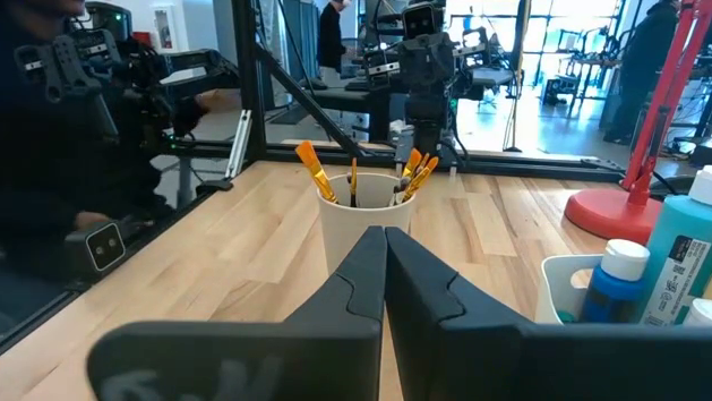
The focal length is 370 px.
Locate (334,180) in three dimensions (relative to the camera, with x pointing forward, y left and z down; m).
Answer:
(0.342, 0.020, -0.018)

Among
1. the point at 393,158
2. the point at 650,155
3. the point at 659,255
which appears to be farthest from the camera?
the point at 393,158

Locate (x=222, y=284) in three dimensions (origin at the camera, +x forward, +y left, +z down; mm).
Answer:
(392, 143, 91)

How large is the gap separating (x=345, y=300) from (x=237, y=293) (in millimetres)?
347

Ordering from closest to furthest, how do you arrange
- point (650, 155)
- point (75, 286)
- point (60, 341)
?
point (60, 341) < point (75, 286) < point (650, 155)

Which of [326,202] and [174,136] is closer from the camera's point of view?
[326,202]

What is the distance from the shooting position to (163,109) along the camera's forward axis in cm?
77.2

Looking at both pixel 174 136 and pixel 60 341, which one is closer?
pixel 60 341

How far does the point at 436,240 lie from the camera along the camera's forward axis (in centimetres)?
48.8

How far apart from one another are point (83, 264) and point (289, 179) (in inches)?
14.30

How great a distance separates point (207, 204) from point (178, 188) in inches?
6.34

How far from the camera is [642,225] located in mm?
483

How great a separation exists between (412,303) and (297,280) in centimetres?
34.6

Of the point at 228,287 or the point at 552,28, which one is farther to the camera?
the point at 552,28

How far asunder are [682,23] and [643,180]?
0.652 ft

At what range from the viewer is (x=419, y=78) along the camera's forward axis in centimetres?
53.7

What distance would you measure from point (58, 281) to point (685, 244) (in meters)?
0.577

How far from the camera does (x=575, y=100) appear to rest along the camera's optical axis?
4503mm

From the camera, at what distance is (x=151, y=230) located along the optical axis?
19.34 inches

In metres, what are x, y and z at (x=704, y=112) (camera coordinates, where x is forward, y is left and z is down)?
(3.790, -3.610, -0.907)

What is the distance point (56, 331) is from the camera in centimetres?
32.5

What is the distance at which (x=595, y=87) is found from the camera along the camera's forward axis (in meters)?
4.472

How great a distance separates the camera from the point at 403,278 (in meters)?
0.078
